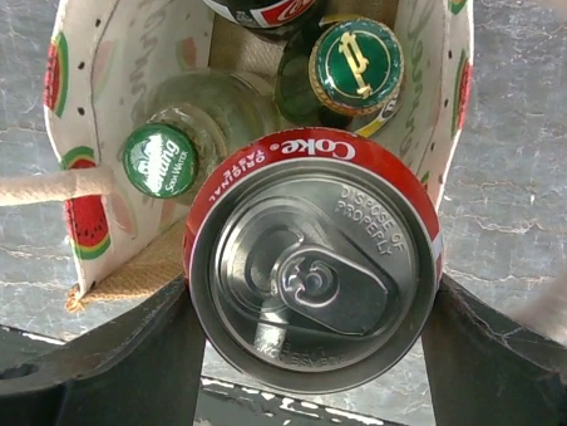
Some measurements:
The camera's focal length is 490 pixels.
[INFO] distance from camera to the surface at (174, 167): 17.2 centimetres.
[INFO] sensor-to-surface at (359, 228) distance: 11.5 centimetres.
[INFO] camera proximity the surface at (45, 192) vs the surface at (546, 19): The surface at (45, 192).
